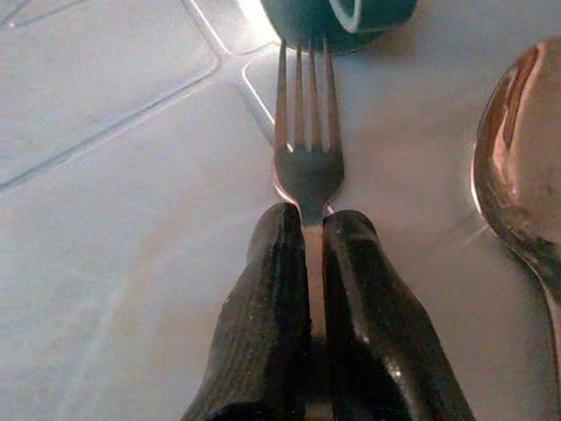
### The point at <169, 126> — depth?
About 5.0 in from the camera.

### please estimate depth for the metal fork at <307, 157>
Its depth is about 4.5 in.

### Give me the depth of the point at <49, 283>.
Estimated at 4.1 in.

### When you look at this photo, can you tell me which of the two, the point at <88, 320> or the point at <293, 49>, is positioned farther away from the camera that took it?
That's the point at <293, 49>.

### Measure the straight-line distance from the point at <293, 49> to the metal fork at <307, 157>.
They're about 1.8 in apart.

